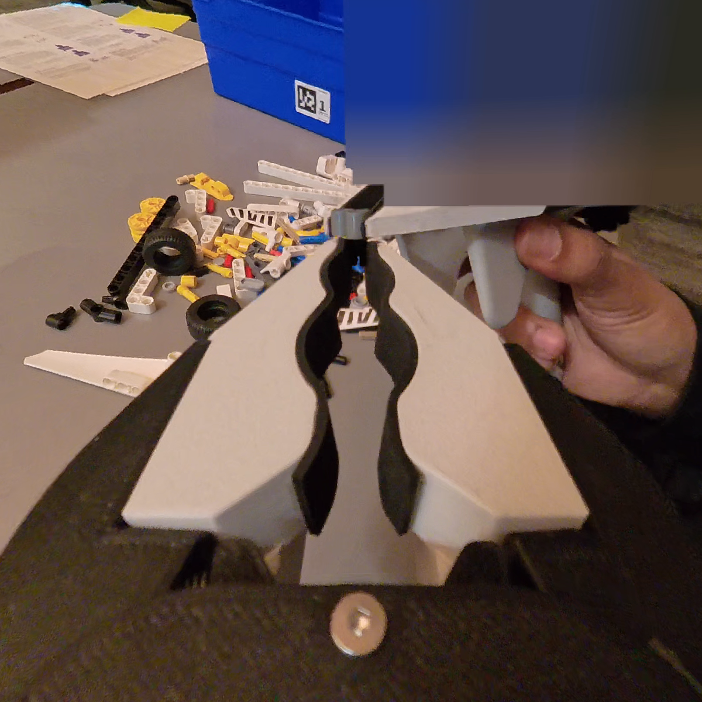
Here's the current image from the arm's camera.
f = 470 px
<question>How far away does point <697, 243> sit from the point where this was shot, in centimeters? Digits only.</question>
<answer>167</answer>
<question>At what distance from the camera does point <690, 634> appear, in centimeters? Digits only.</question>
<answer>6</answer>
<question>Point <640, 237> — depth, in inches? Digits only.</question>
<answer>66</answer>
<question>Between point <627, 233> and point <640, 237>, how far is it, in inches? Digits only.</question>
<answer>2</answer>
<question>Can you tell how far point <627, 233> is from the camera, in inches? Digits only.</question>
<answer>67</answer>
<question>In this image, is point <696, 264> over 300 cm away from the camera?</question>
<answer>No</answer>
